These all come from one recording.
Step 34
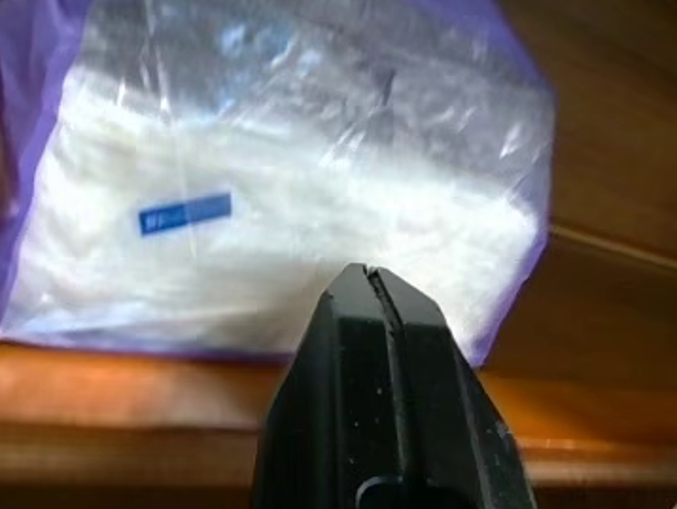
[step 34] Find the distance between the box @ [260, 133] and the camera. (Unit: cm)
11.1 cm
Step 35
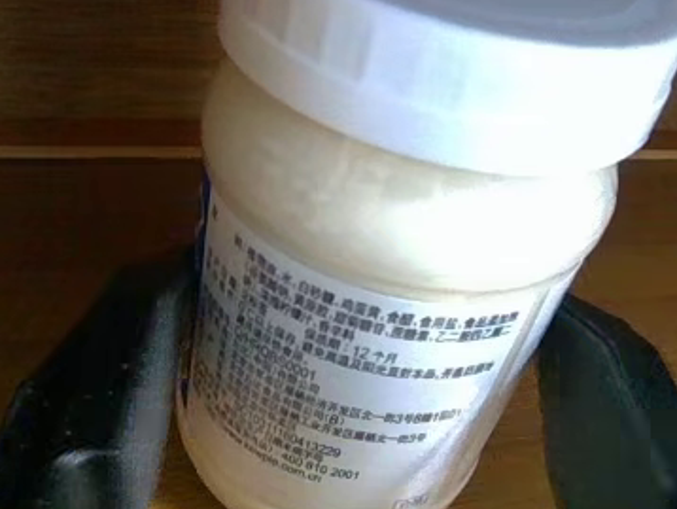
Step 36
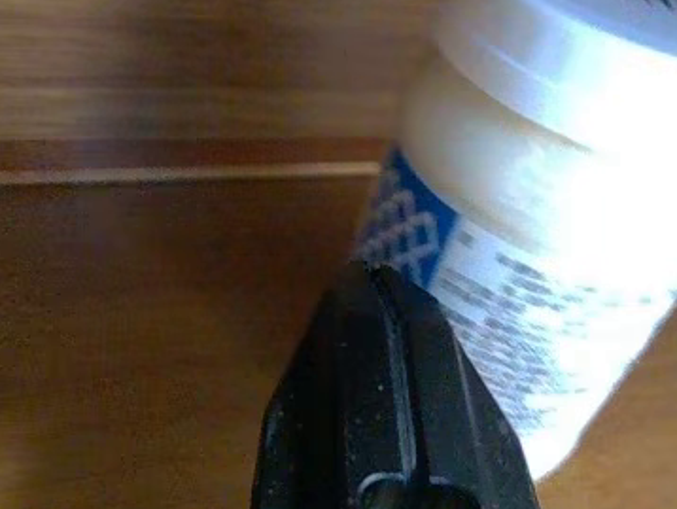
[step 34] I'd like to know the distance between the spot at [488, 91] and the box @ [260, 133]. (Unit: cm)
4.8 cm
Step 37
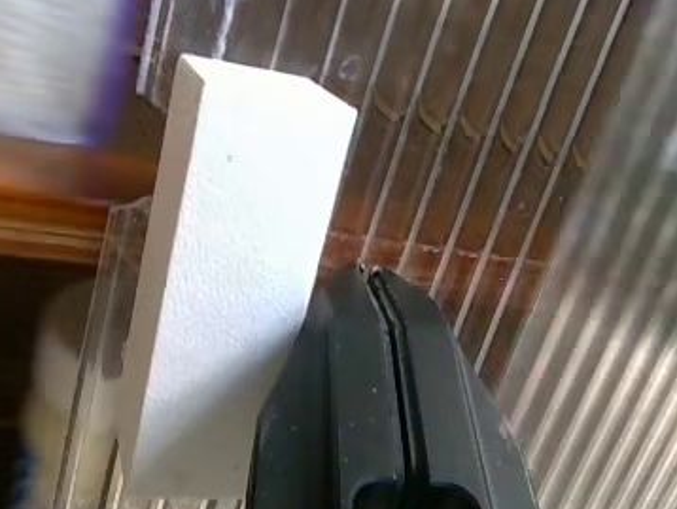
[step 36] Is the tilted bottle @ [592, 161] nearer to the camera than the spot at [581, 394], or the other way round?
the tilted bottle @ [592, 161]
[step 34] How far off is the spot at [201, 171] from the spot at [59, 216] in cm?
2.4 cm
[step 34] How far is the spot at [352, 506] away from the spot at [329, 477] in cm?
0.4 cm
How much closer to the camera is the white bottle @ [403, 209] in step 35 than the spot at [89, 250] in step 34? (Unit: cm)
4.5 cm
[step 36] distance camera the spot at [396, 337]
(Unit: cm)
8.6 cm
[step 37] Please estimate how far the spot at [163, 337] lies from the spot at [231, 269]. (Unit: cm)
1.2 cm
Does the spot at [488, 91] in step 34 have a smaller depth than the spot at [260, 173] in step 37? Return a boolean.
false
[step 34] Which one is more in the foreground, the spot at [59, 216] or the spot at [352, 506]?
the spot at [352, 506]
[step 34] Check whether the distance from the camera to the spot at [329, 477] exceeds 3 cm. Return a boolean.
true
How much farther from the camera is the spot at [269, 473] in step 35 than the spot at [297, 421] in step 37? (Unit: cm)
2.9 cm
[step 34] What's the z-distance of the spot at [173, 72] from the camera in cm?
10.7 cm
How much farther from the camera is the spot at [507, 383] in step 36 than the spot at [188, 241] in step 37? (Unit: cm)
5.1 cm
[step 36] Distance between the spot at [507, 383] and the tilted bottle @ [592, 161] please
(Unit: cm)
4.6 cm
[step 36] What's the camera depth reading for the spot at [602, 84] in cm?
10.2 cm
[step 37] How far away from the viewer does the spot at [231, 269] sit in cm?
8.9 cm
